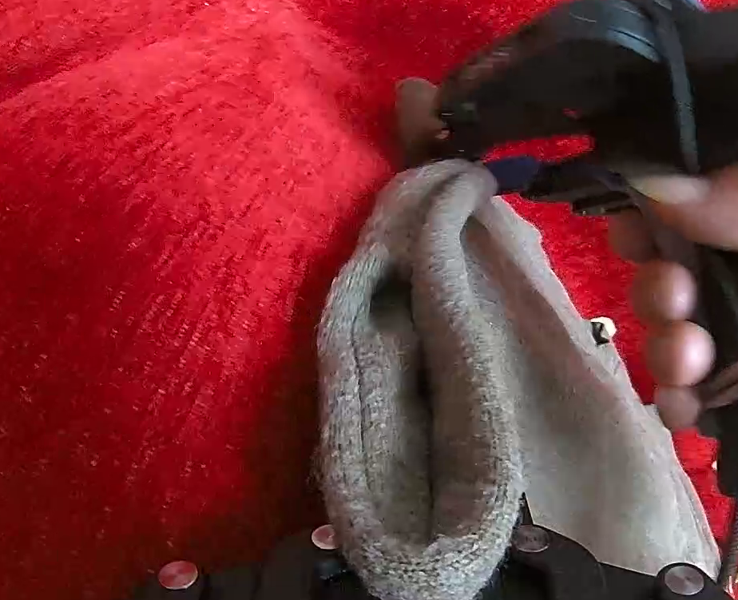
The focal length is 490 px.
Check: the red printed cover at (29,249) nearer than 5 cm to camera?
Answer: no
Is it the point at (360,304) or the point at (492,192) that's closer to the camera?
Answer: point at (360,304)
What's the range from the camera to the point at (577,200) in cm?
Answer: 21.5
